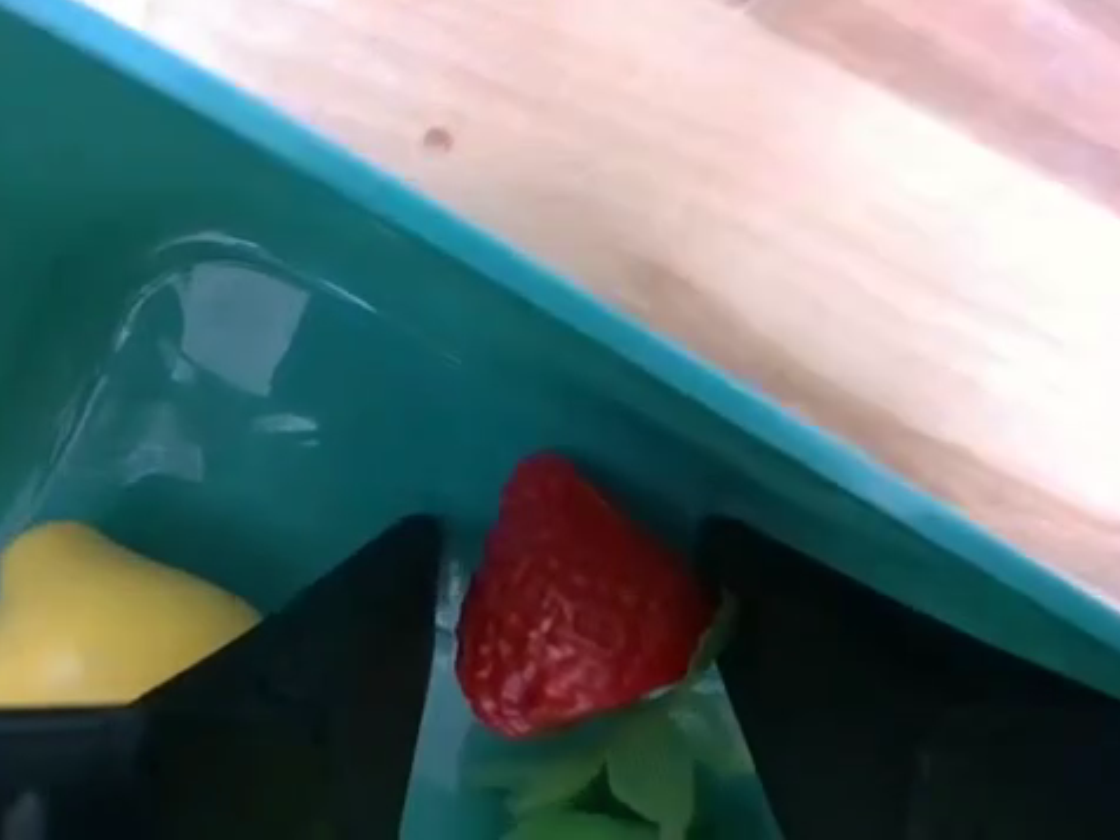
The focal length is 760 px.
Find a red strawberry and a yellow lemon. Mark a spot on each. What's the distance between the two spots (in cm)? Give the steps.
Red strawberry: at (584, 605), depth ≈ 8.8 cm
Yellow lemon: at (104, 620), depth ≈ 8.4 cm
Offset in the image plane ≈ 5.4 cm
Depth offset = 8.8 − 8.4 = 0.4 cm
Straight-line distance = √(offset in the image plane² + depth offset²) = √(5.4² + 0.4²) = 5.4 cm
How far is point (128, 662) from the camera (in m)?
0.08
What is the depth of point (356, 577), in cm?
8.4
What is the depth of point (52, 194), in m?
0.08
